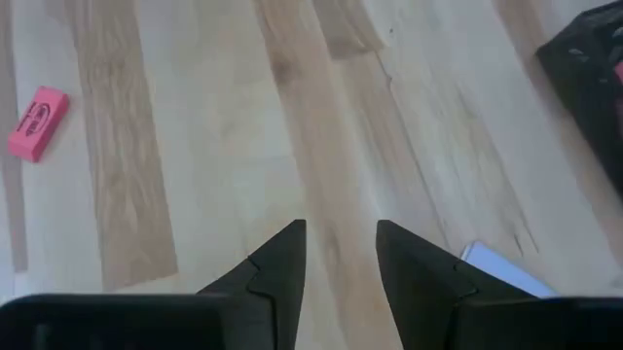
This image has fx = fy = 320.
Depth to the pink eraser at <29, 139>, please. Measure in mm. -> about 206 mm
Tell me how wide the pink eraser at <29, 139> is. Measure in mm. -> about 22 mm
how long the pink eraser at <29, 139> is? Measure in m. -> about 0.050 m
